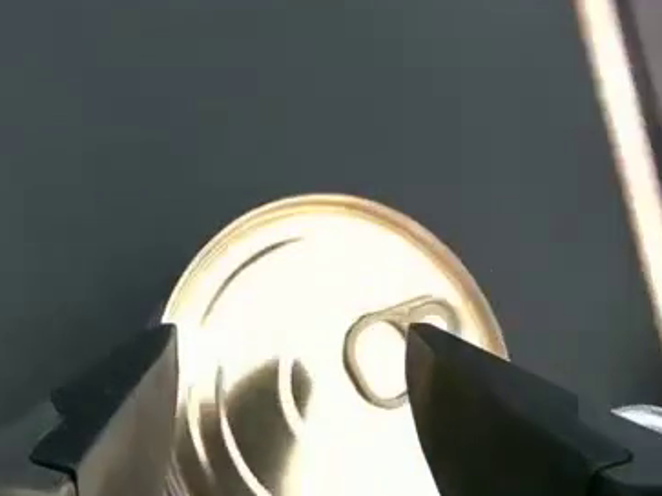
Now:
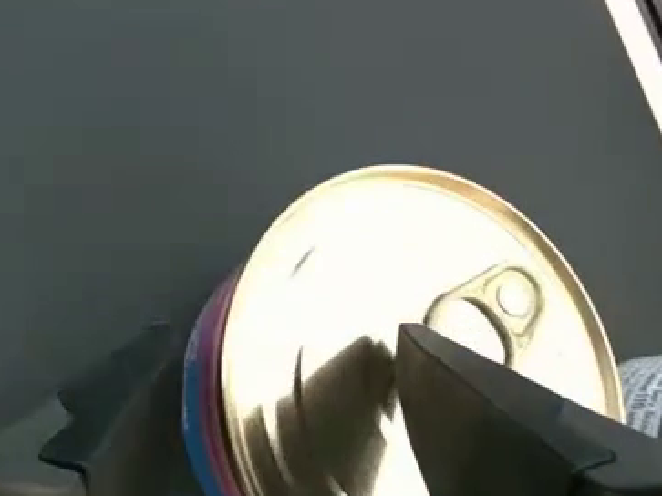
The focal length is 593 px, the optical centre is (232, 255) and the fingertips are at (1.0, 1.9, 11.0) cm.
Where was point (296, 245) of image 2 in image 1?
[234, 257]
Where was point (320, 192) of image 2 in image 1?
[269, 210]
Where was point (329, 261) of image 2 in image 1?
[268, 276]
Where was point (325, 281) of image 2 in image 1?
[265, 293]
